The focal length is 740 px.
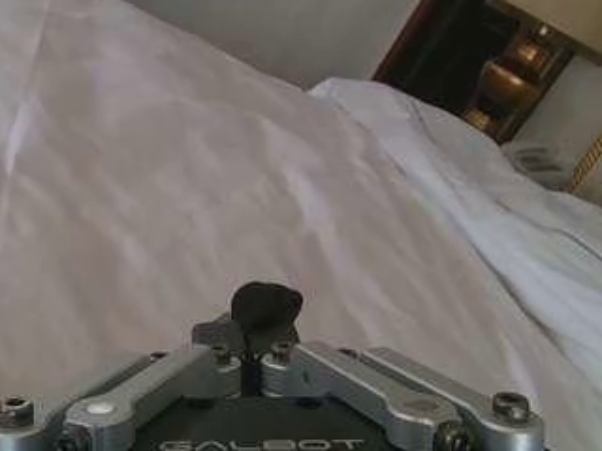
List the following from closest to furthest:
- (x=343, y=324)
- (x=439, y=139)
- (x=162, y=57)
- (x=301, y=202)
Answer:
(x=343, y=324) → (x=301, y=202) → (x=162, y=57) → (x=439, y=139)

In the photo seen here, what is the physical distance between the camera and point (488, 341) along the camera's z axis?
93.1 cm

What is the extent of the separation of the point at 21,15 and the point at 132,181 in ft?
1.277

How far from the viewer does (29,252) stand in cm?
52.4

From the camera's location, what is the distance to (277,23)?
358.1 centimetres

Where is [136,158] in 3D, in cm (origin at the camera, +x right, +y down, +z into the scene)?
(-18.1, -7.3, 80.0)

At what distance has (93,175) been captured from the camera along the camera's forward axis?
70.5cm

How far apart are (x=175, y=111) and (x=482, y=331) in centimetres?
48.2

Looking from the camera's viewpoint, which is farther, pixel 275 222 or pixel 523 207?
pixel 523 207

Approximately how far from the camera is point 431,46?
3.673 metres

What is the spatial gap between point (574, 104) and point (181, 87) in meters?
1.931

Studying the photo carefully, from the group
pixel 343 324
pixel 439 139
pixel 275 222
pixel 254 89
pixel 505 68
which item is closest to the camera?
pixel 343 324

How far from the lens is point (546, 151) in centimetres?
244.2

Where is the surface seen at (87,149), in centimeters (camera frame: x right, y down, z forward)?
(-22.1, -7.9, 74.7)

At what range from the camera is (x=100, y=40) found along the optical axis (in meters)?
1.085

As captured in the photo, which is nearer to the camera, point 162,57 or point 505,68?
point 162,57

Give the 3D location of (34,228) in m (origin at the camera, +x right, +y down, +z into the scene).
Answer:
(-0.206, 0.003, 0.557)

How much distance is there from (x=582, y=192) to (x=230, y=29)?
1811mm

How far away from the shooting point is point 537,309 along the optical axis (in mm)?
1148

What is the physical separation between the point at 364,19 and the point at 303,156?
2755mm

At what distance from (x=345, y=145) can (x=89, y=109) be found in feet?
1.989

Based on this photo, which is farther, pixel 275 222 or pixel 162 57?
pixel 162 57

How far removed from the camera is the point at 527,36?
2581 millimetres
